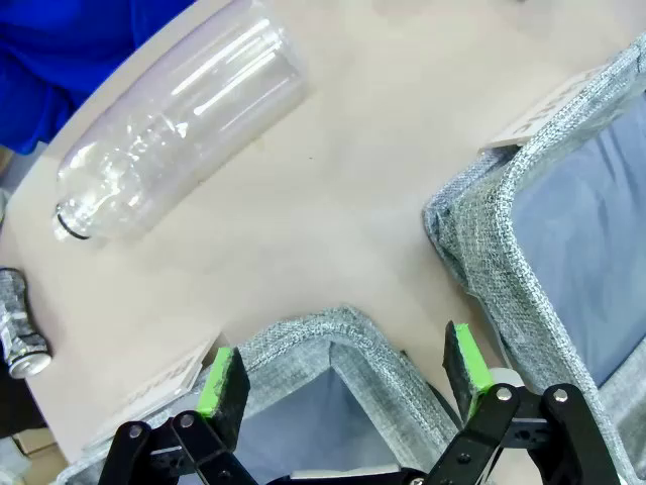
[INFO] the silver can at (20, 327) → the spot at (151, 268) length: 17.4 centimeters
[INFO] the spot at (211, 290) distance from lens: 26.8 centimeters
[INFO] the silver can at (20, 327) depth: 26.9 centimeters
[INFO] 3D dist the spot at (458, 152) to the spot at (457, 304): 10.8 centimeters
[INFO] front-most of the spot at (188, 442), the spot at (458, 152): the spot at (188, 442)
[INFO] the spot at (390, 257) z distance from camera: 24.7 centimeters
